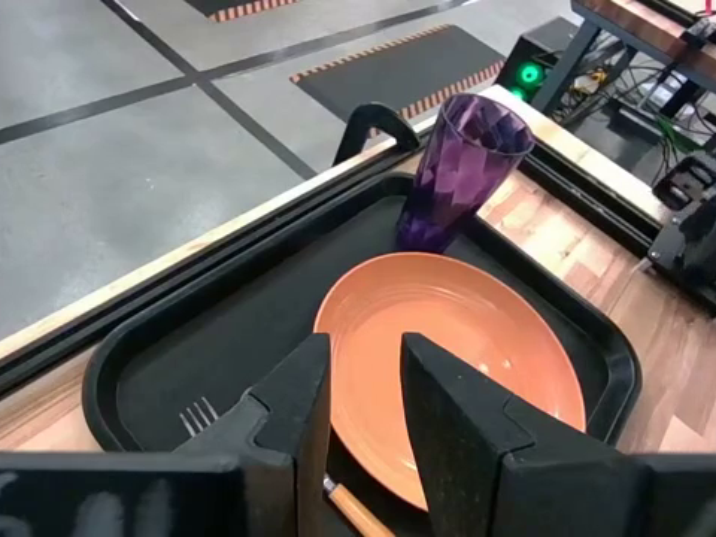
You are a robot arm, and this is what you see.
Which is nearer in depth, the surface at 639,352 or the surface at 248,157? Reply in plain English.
In this photo, of the surface at 639,352 and the surface at 248,157, the one closer to the camera is the surface at 639,352.
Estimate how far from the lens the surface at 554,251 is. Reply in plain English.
Seen from the camera, the surface at 554,251 lies at a depth of 62.9 centimetres.
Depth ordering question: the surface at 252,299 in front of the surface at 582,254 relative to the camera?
yes
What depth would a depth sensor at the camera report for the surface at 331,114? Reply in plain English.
The camera is separated from the surface at 331,114 by 225.3 centimetres.
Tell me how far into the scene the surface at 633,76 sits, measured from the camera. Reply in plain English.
The camera sees the surface at 633,76 at a depth of 269.6 centimetres.
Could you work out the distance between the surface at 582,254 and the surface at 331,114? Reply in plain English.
From the surface at 582,254 to the surface at 331,114 it is 180.5 centimetres.
